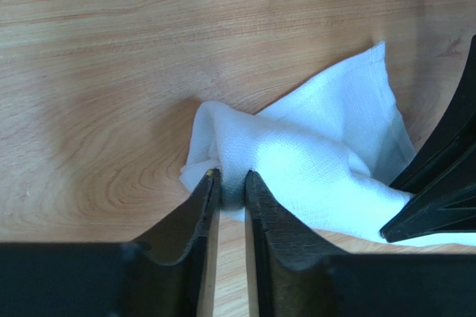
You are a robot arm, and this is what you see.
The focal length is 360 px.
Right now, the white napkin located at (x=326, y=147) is 6.0 cm from the gripper tips.
